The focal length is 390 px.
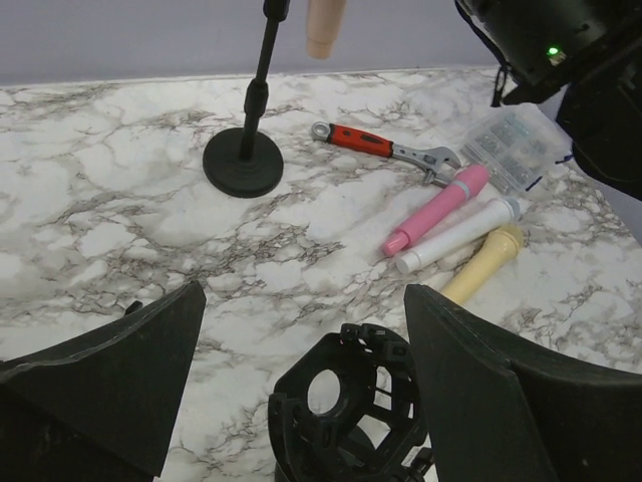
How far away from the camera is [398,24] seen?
26.57 inches

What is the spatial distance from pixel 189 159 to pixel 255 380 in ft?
1.004

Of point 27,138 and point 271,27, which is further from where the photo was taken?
point 27,138

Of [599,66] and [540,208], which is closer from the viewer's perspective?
[599,66]

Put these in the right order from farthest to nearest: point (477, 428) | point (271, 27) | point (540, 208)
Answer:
1. point (540, 208)
2. point (271, 27)
3. point (477, 428)

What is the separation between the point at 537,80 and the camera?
212 millimetres

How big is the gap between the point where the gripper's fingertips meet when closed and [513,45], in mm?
179

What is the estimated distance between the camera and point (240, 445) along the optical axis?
0.392 meters

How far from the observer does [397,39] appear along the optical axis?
2.305ft

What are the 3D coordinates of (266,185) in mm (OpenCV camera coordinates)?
(-78, -82, 532)

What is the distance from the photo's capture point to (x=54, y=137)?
1.633ft

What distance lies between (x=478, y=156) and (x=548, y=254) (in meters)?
0.201

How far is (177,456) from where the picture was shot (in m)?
0.374

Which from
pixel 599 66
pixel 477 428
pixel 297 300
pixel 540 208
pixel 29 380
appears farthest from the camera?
pixel 540 208

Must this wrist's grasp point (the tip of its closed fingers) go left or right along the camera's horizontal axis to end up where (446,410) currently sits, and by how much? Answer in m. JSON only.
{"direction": "right", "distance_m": 0.039}

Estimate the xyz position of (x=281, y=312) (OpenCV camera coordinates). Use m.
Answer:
(-0.050, 0.079, 0.467)

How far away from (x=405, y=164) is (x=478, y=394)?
1.929ft

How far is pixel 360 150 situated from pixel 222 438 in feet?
1.458

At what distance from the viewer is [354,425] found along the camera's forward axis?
266 millimetres

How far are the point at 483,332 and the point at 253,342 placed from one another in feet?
1.238

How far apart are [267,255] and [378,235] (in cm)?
16.3

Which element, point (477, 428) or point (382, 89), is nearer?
point (477, 428)

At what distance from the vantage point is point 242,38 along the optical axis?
0.592 m

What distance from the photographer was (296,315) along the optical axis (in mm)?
471

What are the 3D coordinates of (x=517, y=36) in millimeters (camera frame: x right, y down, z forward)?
(103, -111, 207)

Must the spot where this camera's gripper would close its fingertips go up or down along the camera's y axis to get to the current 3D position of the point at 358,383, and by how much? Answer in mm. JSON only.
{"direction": "down", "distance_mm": 76}

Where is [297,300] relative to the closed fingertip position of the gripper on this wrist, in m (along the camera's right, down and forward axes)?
(-0.026, 0.048, 0.331)
